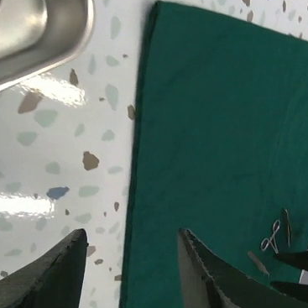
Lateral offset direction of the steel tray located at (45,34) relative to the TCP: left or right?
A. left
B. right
A.
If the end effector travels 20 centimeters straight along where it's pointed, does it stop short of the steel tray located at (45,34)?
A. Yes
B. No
B.
